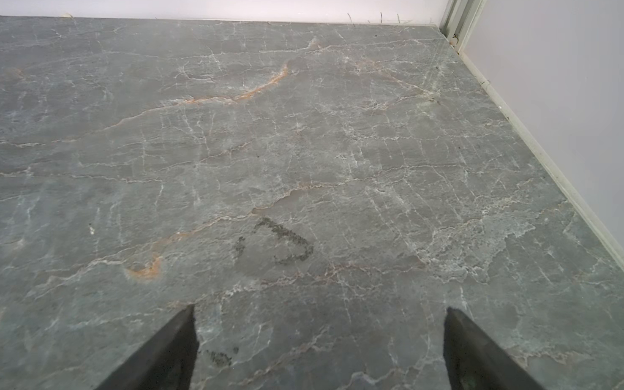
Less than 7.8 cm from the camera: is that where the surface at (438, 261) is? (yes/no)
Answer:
no
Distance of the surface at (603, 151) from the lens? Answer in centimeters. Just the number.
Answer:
22.2
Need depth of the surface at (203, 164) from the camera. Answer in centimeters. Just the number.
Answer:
22.1
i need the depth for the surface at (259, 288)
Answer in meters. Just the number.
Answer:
0.174
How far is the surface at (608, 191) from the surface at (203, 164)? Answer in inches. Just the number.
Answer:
12.5
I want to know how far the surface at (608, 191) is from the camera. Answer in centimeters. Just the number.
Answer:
21.8
